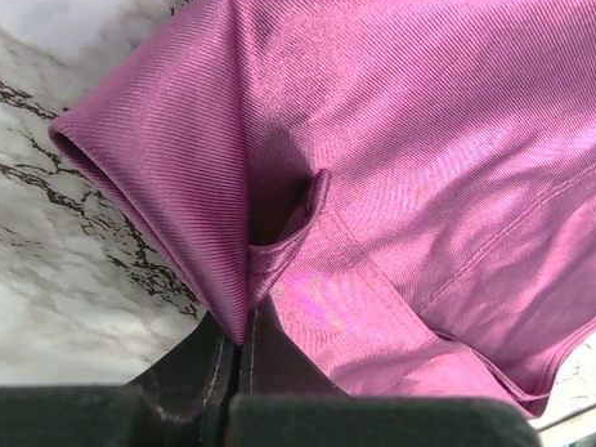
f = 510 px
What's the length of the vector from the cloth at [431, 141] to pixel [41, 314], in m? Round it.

about 0.11 m

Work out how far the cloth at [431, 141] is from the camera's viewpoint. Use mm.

about 137 mm

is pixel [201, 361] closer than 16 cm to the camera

yes

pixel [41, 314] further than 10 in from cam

no

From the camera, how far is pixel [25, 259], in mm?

about 113 mm

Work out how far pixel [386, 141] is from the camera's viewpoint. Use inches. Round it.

about 5 in

